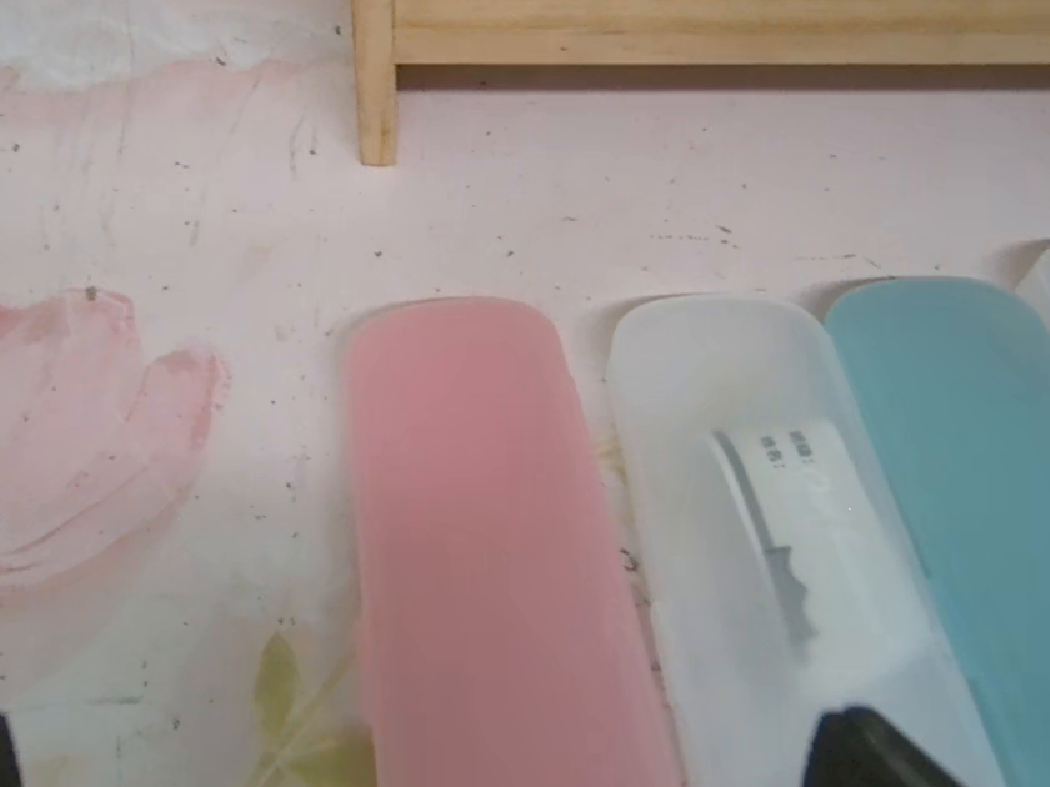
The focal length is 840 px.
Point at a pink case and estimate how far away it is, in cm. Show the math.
Location: (475, 592)
Edge pixels: (363, 699), (652, 669)
Size in pixels = √((652 − 363)² + (699 − 669)²) = 291 px
Actual size ≈ 8.0 cm
Depth = focal length × actual size / size in pixels = 840 × 8.0 / 291 = 23.1 cm
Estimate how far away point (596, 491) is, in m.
0.262
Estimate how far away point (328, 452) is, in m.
0.279
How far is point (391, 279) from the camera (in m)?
0.320
